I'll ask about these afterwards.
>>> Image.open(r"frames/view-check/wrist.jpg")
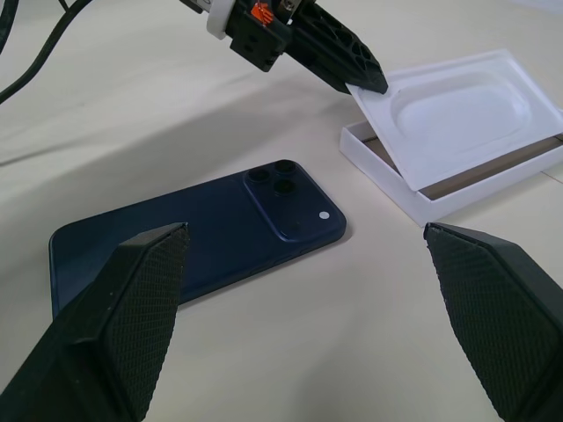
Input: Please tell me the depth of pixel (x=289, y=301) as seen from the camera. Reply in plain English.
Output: That's 17.4 cm.
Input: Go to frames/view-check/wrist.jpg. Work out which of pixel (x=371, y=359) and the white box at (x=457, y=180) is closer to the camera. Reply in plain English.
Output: That would be pixel (x=371, y=359).
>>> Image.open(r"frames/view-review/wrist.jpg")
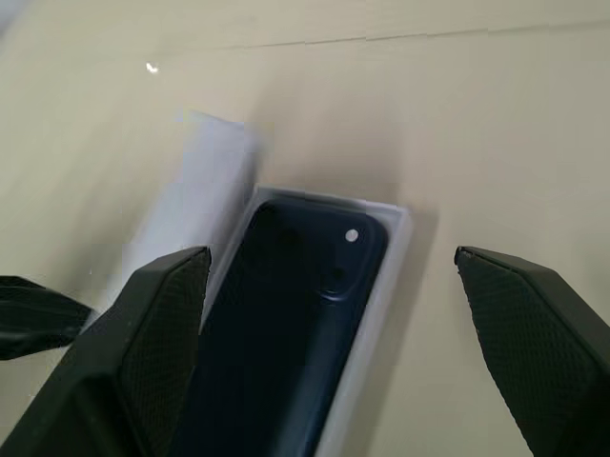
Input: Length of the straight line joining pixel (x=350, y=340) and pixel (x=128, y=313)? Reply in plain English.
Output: Roughly 10.5 cm.
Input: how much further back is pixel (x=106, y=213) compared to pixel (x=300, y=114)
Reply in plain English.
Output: Depth difference is 5.8 cm.
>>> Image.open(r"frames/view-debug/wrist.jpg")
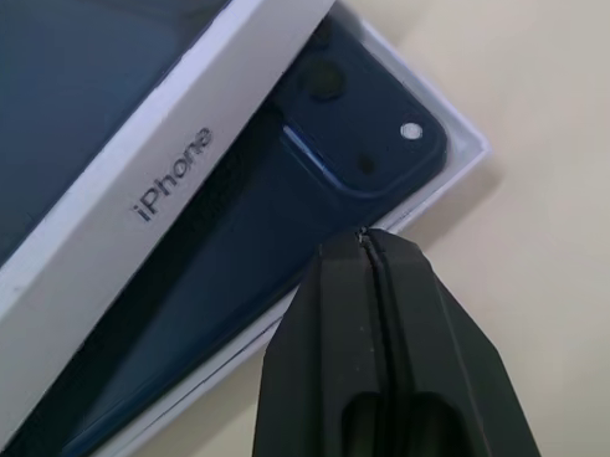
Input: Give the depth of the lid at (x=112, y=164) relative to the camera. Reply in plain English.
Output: 10.6 cm from the camera.
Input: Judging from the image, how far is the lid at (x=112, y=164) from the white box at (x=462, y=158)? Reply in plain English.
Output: Close to 9.7 cm.
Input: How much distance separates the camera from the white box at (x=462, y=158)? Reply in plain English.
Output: Approximately 14.4 cm.
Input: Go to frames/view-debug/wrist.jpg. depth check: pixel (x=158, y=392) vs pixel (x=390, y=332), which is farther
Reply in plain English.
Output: Pixel (x=158, y=392) is the more distant one.
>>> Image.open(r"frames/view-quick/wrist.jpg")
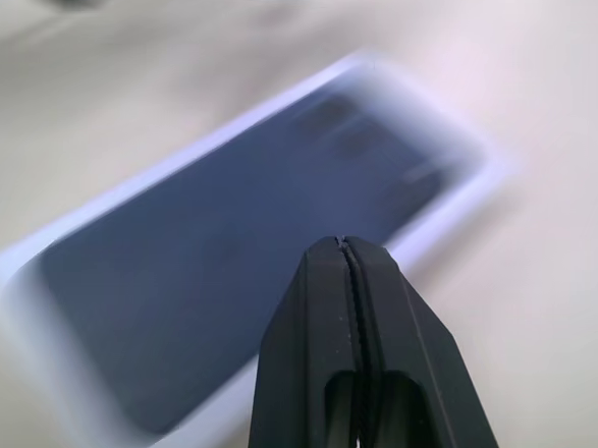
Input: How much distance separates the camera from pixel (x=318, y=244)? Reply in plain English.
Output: Close to 8.7 cm.
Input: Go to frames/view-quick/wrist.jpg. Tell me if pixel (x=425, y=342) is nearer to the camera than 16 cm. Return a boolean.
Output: True
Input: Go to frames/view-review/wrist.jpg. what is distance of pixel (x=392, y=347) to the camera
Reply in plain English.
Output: Roughly 14.9 cm.
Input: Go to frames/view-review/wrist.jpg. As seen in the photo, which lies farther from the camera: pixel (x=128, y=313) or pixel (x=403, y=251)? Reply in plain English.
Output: Pixel (x=403, y=251) is further away.
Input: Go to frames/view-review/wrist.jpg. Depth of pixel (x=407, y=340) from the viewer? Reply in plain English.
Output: It's about 14.8 cm away.
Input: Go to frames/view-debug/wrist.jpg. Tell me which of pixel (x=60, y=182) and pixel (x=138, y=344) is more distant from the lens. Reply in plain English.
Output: Pixel (x=138, y=344) is further.
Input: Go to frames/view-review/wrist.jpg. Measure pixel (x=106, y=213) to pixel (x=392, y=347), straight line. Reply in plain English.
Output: Around 25.4 cm.
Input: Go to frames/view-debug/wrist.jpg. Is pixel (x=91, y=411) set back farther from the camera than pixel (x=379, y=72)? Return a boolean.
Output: False
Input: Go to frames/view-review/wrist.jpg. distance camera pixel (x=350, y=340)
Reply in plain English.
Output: 15.2 cm from the camera.
